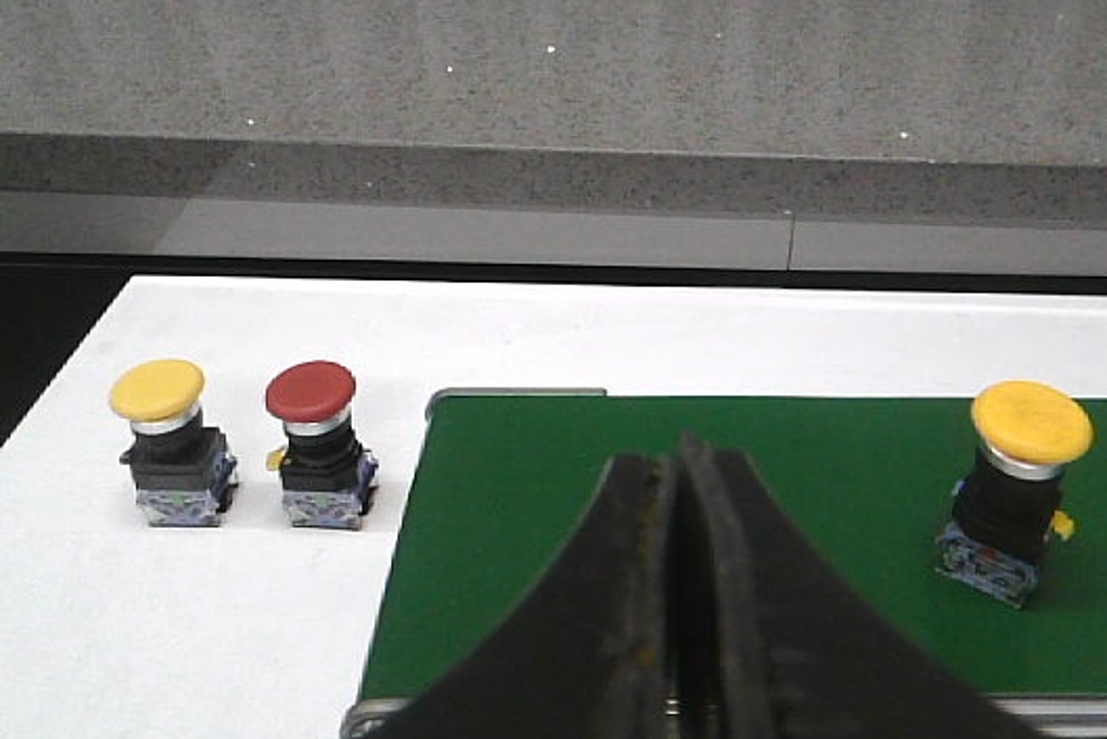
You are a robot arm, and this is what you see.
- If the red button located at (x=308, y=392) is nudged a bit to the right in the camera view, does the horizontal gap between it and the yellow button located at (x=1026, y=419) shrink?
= yes
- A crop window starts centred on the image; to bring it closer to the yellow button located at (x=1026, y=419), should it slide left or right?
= right
